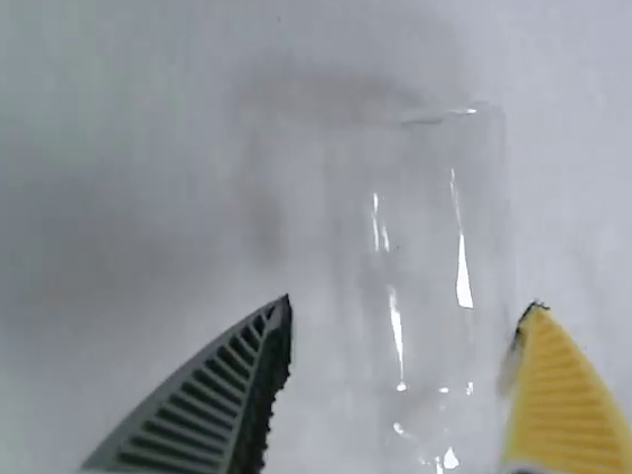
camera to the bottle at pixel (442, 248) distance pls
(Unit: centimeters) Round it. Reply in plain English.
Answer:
The bottle at pixel (442, 248) appears at a camera distance of 15 centimeters.
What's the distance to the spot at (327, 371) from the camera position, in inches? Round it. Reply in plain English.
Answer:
Along the camera's viewing axis, the spot at (327, 371) is 6 inches out.
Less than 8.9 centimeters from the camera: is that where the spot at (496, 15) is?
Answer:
No.
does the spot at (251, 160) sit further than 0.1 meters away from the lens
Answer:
Yes.
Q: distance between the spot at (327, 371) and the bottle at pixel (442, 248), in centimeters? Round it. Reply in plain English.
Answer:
As the crow flies, the spot at (327, 371) to the bottle at pixel (442, 248) is 5 centimeters.
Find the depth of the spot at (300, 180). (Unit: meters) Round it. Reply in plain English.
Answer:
The range from the camera to the spot at (300, 180) is 0.15 meters.
